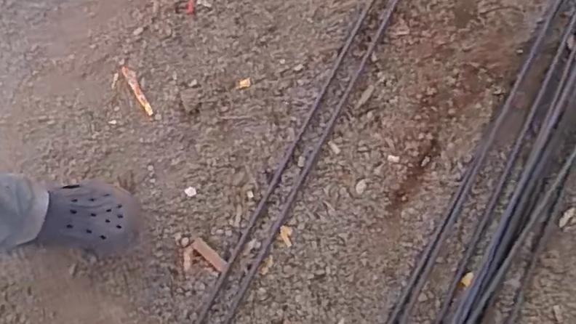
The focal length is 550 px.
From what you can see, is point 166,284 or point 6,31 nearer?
point 166,284

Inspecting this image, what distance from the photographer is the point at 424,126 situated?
38.53 inches

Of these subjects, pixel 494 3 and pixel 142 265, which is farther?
pixel 494 3

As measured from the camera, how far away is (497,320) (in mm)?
862

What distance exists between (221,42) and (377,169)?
0.38 metres

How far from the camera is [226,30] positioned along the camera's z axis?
1.05 metres

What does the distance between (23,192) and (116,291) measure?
0.730 feet

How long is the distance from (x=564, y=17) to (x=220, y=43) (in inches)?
25.29

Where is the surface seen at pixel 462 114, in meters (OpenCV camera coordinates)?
(0.313, -0.085, 0.981)

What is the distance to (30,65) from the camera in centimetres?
104.5

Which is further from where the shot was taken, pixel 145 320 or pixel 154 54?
pixel 154 54

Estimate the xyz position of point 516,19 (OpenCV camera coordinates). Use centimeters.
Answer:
(42.8, -26.8, 102.9)

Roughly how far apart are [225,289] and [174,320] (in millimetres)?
98

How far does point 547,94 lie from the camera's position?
38.36 inches

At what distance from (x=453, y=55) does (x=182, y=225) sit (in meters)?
0.58

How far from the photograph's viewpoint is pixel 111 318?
907 millimetres

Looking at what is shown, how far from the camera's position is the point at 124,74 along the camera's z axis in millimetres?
1032

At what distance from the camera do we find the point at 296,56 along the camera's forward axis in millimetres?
1029

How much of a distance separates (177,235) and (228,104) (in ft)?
0.83

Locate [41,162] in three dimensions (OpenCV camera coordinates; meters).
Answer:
(-0.445, 0.001, 0.990)

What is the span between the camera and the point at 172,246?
93.8cm
